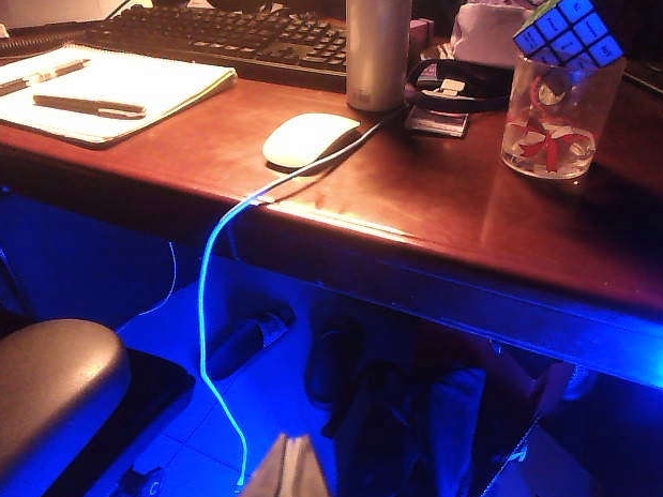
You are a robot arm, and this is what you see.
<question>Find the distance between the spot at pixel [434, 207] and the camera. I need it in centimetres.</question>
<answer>37.5 cm</answer>
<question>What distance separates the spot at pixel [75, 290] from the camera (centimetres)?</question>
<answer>122.5 cm</answer>
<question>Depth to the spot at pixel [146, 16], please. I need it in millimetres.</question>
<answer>759 mm</answer>
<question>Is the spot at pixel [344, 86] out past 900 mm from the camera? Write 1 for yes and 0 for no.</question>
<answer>0</answer>
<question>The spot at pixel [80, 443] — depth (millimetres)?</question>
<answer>319 mm</answer>
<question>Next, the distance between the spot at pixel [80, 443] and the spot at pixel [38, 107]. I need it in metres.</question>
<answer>0.384 m</answer>
